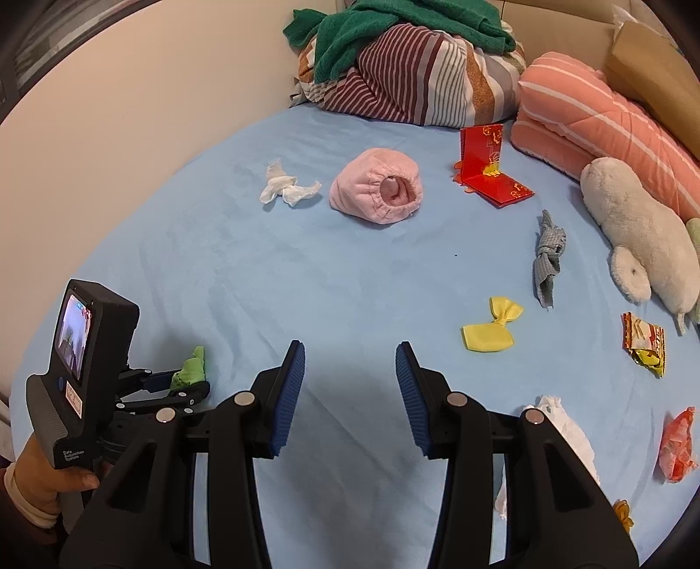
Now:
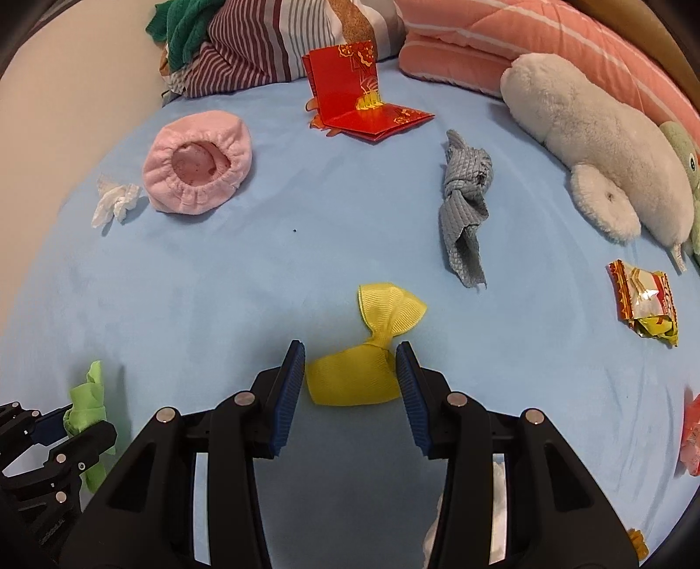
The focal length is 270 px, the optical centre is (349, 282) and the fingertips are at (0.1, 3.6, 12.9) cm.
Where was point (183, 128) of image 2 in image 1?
[387, 161]
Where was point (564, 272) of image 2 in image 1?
[594, 312]
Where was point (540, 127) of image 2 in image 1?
[600, 215]
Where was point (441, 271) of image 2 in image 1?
[531, 296]
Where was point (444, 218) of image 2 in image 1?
[536, 267]
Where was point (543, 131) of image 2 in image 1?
[601, 218]
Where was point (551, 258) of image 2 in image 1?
[588, 303]
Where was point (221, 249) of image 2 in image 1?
[403, 253]
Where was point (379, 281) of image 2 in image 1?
[500, 295]
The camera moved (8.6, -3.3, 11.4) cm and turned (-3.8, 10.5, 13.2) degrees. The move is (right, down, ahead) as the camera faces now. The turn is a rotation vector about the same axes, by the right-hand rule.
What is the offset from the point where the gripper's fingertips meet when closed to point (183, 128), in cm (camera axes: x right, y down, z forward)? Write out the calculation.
Match in image 1: (387, 161)
Lens distortion: too large to triangulate
Depth ≈ 15.4 cm
Right of the camera ≈ -12.9 cm
Down from the camera ≈ -11.9 cm
From the fingertips = (right, down, depth) − fingertips = (-12.9, -11.9, 15.4) − (0.1, 3.6, 12.9) = (-13.0, -15.5, 2.5) cm
Would closing now pinch that exact spot? no
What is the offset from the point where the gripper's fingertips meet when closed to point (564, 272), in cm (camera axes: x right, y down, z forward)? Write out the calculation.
Match in image 1: (594, 312)
Lens distortion: too large to triangulate
Depth ≈ 13.7 cm
Right of the camera ≈ 14.2 cm
Down from the camera ≈ -0.6 cm
From the fingertips = (right, down, depth) − fingertips = (14.2, -0.6, 13.7) − (0.1, 3.6, 12.9) = (14.1, -4.2, 0.8) cm
Would closing now pinch that exact spot? no
